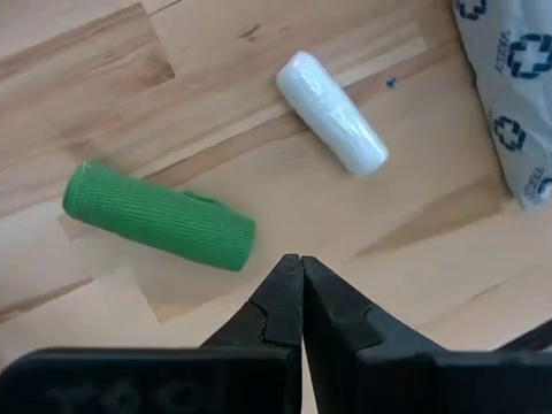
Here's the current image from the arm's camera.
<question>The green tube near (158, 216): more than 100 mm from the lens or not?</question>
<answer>Yes</answer>
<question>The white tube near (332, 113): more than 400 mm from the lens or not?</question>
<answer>No</answer>
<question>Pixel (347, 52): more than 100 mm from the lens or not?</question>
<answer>Yes</answer>
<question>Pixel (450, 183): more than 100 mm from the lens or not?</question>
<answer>Yes</answer>
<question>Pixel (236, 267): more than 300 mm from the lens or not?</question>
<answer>No</answer>
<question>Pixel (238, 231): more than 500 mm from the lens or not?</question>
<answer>No</answer>
